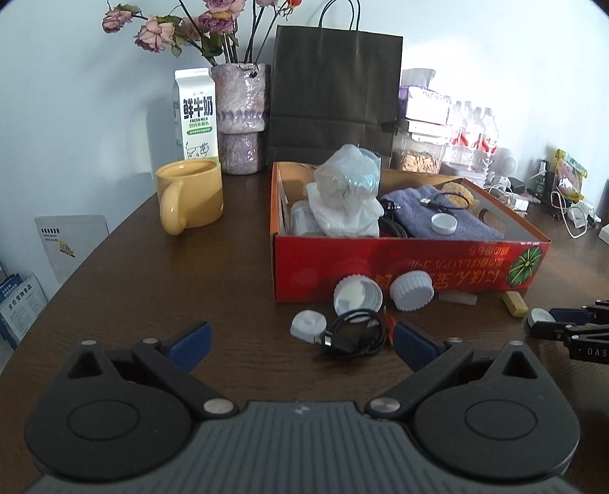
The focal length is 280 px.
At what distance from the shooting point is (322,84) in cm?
48.7

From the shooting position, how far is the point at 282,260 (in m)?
0.226

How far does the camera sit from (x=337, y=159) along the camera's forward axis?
10.24 inches

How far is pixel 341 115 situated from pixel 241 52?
27.1cm

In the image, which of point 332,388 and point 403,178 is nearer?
point 332,388

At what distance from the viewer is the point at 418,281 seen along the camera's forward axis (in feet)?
0.762

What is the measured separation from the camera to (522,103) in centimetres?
54.2

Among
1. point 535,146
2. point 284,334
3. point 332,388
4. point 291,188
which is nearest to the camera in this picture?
point 332,388

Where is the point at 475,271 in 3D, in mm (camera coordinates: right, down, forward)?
(177, 18, 253)

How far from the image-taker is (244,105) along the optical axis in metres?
0.495

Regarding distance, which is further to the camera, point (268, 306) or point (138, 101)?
point (138, 101)

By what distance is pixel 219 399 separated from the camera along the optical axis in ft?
0.201

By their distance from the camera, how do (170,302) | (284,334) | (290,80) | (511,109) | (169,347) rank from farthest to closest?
1. (511,109)
2. (290,80)
3. (170,302)
4. (284,334)
5. (169,347)

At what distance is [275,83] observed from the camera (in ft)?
1.588

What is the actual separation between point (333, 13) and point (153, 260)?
0.627 meters

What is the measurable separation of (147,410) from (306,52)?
1.943 ft

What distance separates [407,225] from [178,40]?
20.12 inches

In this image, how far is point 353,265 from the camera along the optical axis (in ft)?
0.764

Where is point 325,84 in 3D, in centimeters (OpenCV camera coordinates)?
(4.4, -33.2, 48.7)

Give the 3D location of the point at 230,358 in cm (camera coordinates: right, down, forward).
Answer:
(-5.5, 8.0, 20.2)

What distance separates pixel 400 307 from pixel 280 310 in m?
0.108

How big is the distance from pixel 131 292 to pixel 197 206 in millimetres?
150
